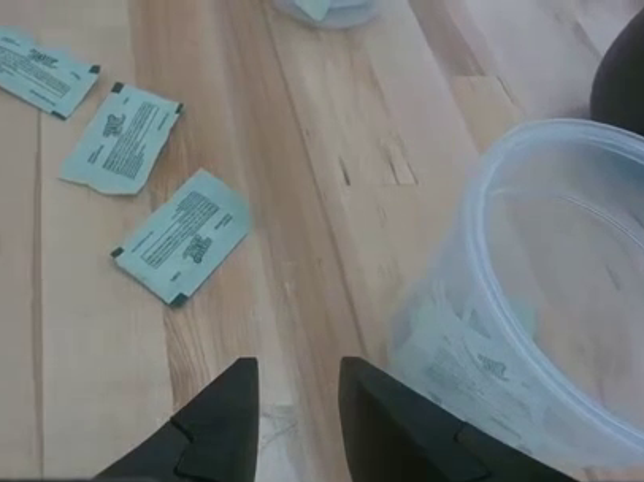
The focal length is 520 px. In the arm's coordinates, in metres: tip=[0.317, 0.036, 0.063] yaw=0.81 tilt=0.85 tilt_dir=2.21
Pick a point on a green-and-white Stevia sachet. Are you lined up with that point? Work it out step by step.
Green-and-white Stevia sachet: at (32, 70)
Going straight down, the gripper lands at: (236, 447)
Offset right in the image ≈ -0.101 m
Offset up in the image ≈ 0.167 m
Image right, in the arm's axes = (cos(yaw), sin(yaw)) = (cos(0.81), sin(0.81)) = (0.689, 0.724)
Image up, in the arm's axes = (-sin(yaw), cos(yaw)) = (-0.724, 0.689)
Move = offset right * image right + offset up * image up = -0.101 * (0.689, 0.724) + 0.167 * (-0.724, 0.689) = (-0.190, 0.042) m
New position = tip + move = (0.317, 0.036) + (-0.190, 0.042) = (0.127, 0.078) m
Distance to move = sqrt((-0.190)^2 + 0.042^2) = 0.195 m
Lined up (within 0.02 m)? 0.195 >= 0.02, so no
